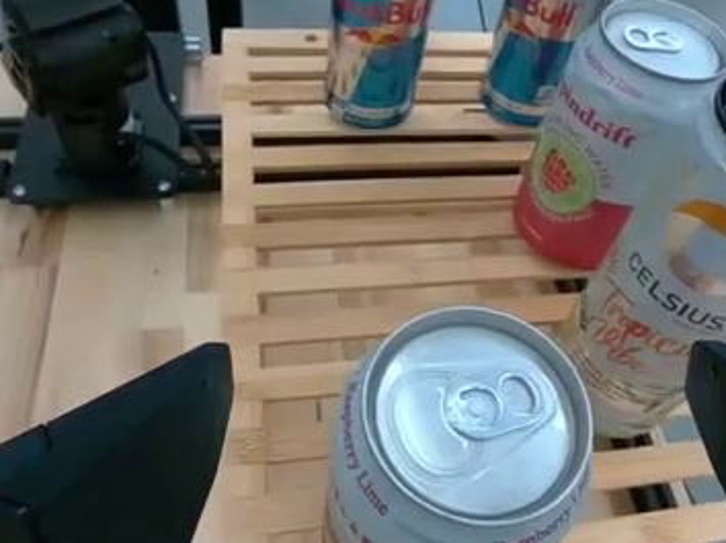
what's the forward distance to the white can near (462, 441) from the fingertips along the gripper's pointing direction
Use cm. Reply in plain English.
Depth-wise, along the approach, the white can near (462, 441) lies in front of the fingers by 3.0cm.
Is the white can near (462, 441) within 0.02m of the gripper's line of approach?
nope
